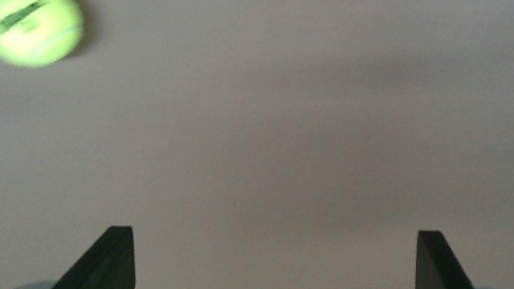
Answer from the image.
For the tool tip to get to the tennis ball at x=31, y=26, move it 21 cm to the left, 8 cm up and 23 cm forward.
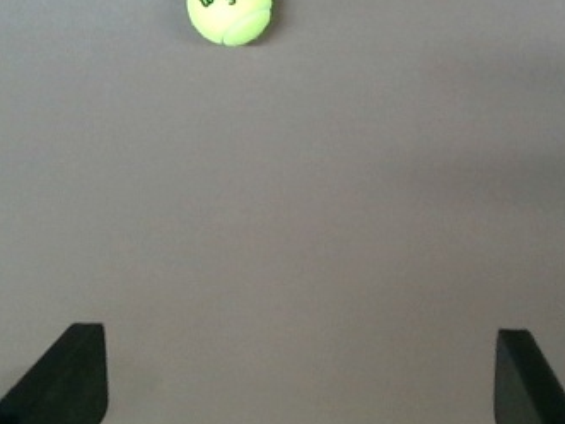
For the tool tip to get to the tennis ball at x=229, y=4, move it 8 cm to the left, 12 cm up and 37 cm forward.
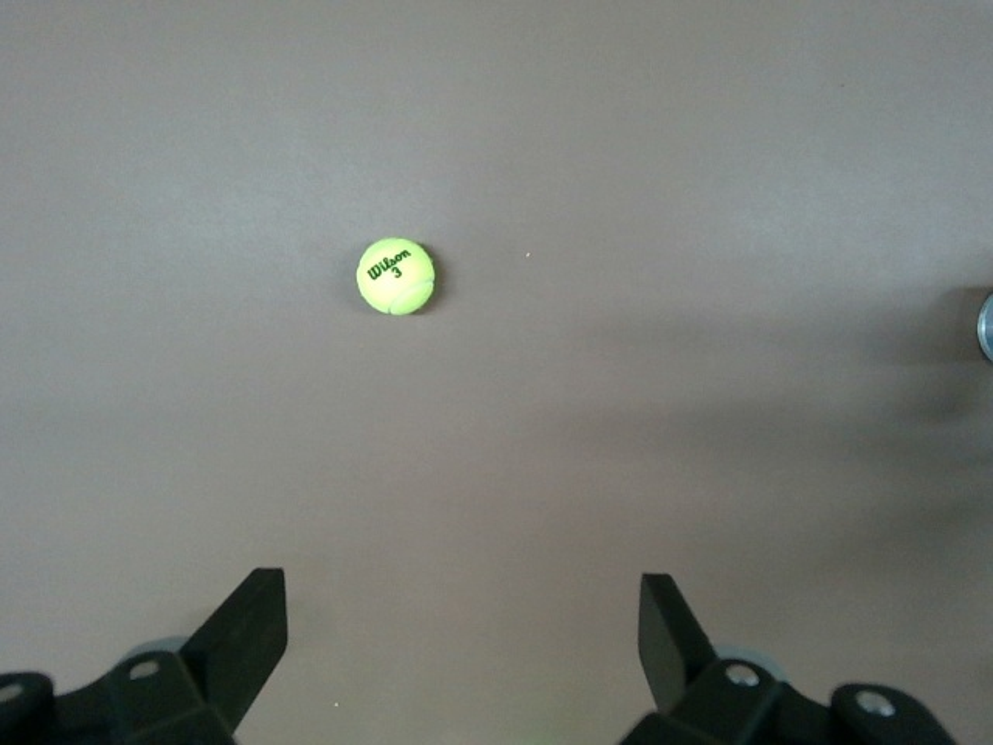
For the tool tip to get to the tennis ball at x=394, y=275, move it 8 cm to the left, 12 cm up and 37 cm forward.
